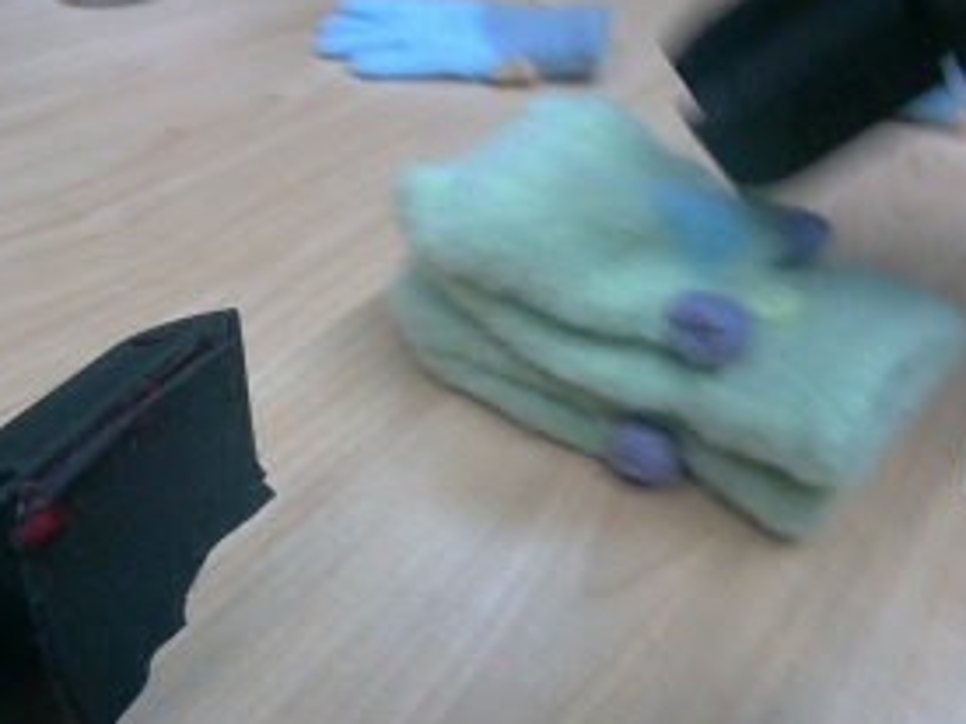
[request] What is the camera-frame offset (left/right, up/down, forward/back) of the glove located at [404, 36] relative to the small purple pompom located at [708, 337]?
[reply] Left: 9.2 cm, then up: 12.8 cm, then forward: 19.1 cm.
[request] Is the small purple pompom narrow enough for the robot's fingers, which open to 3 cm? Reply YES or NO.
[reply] YES.
